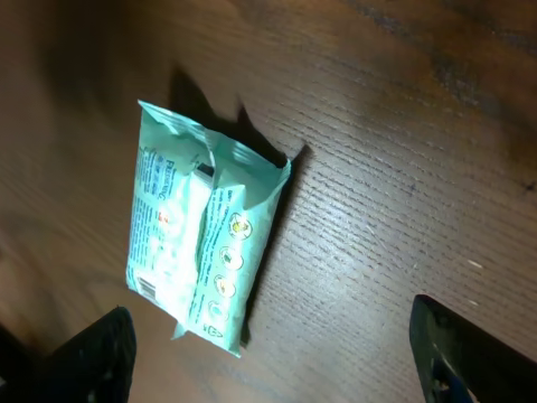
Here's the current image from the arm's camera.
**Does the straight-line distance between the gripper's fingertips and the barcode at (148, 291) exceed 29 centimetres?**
nope

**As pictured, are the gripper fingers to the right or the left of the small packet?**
right

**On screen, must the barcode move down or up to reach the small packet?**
up

